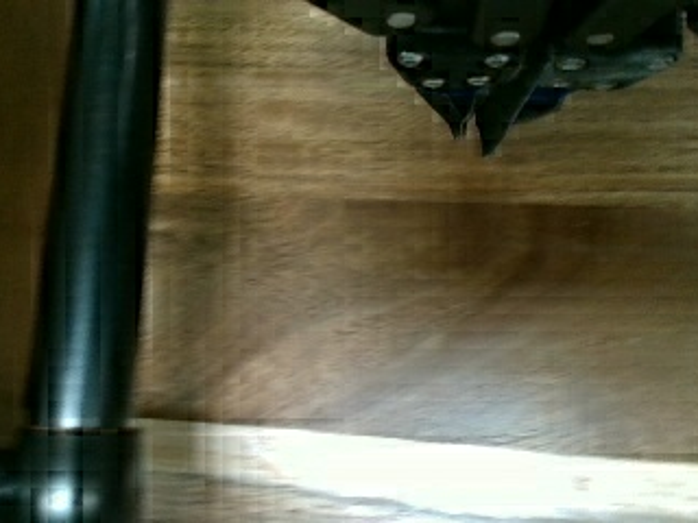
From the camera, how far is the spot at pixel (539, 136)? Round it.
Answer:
The spot at pixel (539, 136) sits about 21 cm away.
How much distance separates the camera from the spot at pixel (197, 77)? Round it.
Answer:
Depth: 23 cm.
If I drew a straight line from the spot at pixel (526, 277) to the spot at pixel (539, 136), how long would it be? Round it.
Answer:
About 5 cm.
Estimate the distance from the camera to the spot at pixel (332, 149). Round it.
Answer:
It's about 22 cm away.
